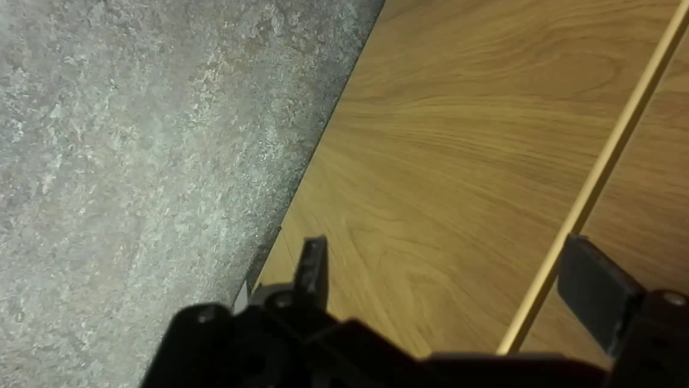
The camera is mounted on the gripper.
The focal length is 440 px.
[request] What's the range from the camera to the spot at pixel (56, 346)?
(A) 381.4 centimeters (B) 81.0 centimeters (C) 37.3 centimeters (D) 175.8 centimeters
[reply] (B) 81.0 centimeters
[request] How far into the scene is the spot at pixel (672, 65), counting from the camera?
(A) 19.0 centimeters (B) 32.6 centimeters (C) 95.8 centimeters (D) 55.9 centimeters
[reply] (A) 19.0 centimeters
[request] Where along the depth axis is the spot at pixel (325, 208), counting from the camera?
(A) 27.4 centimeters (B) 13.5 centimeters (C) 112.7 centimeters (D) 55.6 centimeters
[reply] (D) 55.6 centimeters
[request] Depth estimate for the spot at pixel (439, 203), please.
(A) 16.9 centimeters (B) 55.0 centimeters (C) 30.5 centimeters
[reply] (C) 30.5 centimeters
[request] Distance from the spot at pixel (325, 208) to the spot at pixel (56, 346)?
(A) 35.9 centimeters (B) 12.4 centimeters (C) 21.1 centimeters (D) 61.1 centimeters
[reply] (D) 61.1 centimeters
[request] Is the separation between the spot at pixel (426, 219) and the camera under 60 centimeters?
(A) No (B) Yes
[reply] (B) Yes
